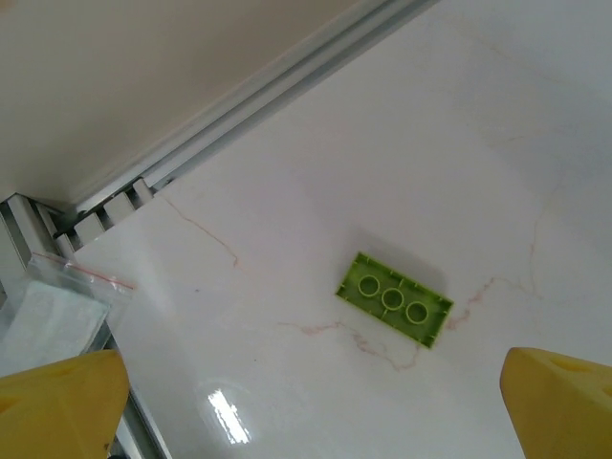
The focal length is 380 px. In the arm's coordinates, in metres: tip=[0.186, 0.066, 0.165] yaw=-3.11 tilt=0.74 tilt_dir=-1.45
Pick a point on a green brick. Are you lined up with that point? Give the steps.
Green brick: at (417, 311)
Where the gripper would land if lowered vertically: (333, 351)
Offset right in the image ~ 0.052 m
Offset up in the image ~ 0.023 m
Image right, in the arm's axes = (cos(yaw), sin(yaw)) = (cos(-3.11), sin(-3.11)) = (-1.000, -0.032)
Image up, in the arm's axes = (-sin(yaw), cos(yaw)) = (0.032, -1.000)
Move = offset right * image right + offset up * image up = 0.052 * (-1.000, -0.032) + 0.023 * (0.032, -1.000) = (-0.051, -0.025) m
New position = tip + move = (0.186, 0.066) + (-0.051, -0.025) = (0.135, 0.041) m
Distance to move = sqrt((-0.051)**2 + (-0.025)**2) = 0.057 m
Lined up (within 0.02 m)? 0.057 >= 0.02, so no
